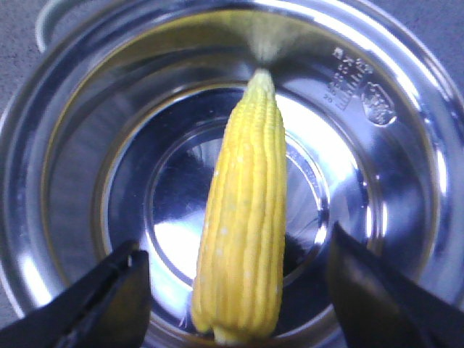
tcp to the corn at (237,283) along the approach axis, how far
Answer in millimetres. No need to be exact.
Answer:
39
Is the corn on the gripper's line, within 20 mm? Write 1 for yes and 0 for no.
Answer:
0
